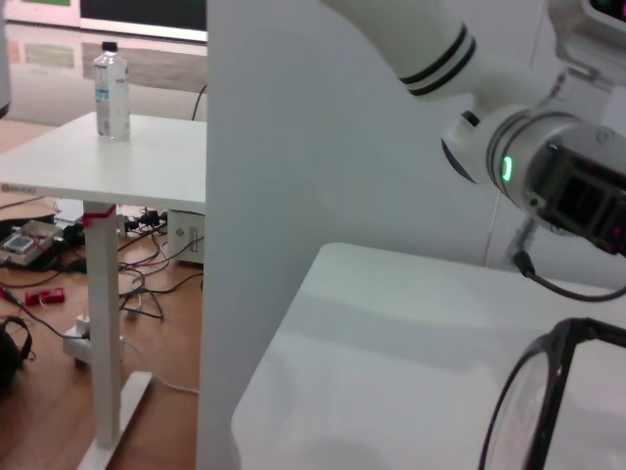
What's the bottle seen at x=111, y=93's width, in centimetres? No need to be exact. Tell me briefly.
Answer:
A grasp on the bottle seen at x=111, y=93 requires a jaw opening of about 5 centimetres.
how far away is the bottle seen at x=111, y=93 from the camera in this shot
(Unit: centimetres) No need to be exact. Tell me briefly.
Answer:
The distance from the camera to the bottle seen at x=111, y=93 is 100 centimetres.
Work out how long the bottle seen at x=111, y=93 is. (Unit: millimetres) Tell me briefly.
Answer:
At full length, the bottle seen at x=111, y=93 measures close to 167 millimetres.
